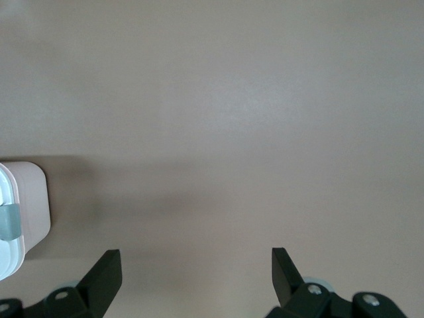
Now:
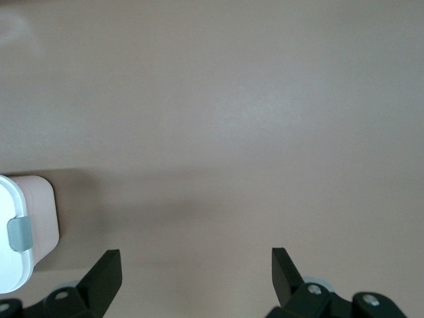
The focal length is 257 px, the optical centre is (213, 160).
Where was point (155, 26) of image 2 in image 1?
[157, 12]
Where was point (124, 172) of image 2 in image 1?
[120, 162]
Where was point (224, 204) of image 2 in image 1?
[220, 197]
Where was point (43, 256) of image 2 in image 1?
[33, 245]
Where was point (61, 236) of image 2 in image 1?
[52, 225]
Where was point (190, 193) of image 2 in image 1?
[187, 185]
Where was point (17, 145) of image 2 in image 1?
[8, 129]
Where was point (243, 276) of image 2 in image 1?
[236, 269]
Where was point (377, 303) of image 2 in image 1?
on the gripper
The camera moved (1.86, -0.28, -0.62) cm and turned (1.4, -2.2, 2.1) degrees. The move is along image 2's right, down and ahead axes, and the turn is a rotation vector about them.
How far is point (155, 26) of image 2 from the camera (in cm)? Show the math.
Match in image 1: (157, 12)
Lens distortion: small
Without the rotation = (157, 12) rotated by (-1.4, 2.2, -2.1) degrees = (163, 23)
Shift in x = 163 - 155 = 8 px, too small to triangulate
Depth ≈ 58.8 cm
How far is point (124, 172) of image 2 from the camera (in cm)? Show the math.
Match in image 1: (120, 162)
Lens distortion: small
Without the rotation = (120, 162) rotated by (-1.4, 2.2, -2.1) degrees = (131, 171)
Shift in x = 131 - 124 = 7 px, too small to triangulate
Depth ≈ 62.3 cm
